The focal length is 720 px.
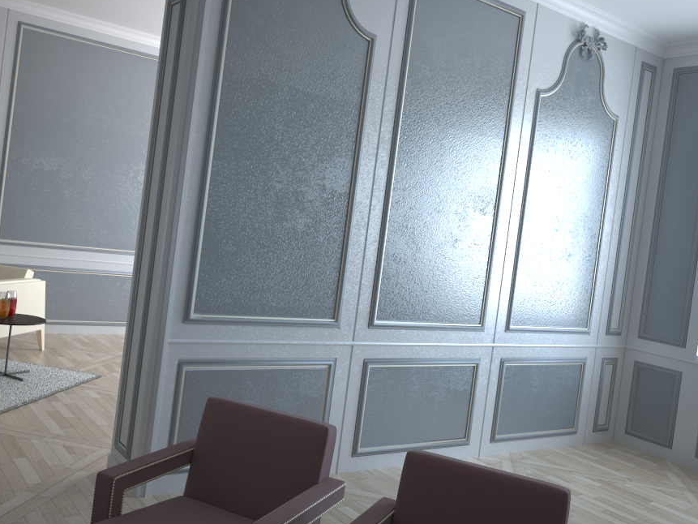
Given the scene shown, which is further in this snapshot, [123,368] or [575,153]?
[575,153]

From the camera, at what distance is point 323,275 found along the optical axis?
11.4 feet

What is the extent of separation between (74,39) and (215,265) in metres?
3.96

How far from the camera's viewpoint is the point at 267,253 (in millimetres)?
3268

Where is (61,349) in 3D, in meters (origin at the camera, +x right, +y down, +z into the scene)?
(-2.28, 0.69, 5.69)

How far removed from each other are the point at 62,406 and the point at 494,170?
9.29 feet

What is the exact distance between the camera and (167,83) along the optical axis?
308 centimetres

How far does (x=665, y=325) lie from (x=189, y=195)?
3.36 meters

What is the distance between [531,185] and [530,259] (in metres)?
0.44

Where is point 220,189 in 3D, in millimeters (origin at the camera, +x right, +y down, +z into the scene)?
(-557, -314, 3095)

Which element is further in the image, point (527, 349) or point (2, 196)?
point (2, 196)

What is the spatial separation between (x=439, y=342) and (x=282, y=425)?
1.88 metres

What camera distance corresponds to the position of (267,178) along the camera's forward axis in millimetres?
3223

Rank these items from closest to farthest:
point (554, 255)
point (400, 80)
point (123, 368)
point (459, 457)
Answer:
1. point (123, 368)
2. point (400, 80)
3. point (459, 457)
4. point (554, 255)

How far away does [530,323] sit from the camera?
4395mm

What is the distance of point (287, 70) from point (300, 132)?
28 centimetres

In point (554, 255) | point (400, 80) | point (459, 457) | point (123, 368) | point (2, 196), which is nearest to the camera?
point (123, 368)

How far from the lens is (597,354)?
190 inches

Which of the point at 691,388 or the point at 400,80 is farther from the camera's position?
the point at 691,388

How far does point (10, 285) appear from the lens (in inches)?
200

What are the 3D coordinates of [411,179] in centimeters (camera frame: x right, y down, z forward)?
(32, -43, 372)

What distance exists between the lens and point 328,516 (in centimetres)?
310

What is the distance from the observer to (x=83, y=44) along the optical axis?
6.15 meters
